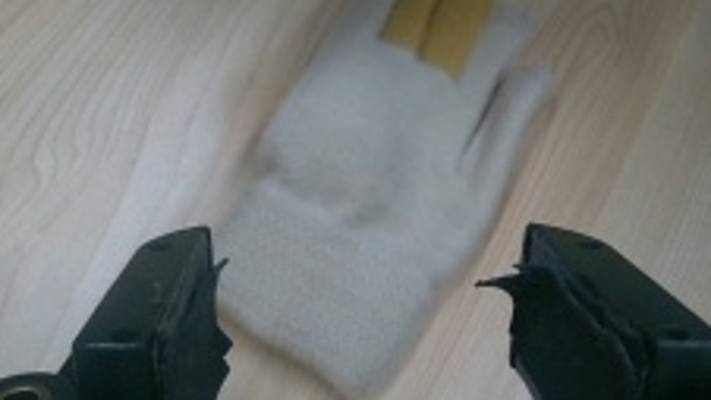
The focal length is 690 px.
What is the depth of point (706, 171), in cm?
29.0
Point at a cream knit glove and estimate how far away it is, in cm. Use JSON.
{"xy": [350, 234], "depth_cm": 24.3}
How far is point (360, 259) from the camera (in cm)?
24.1
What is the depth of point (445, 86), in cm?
27.8
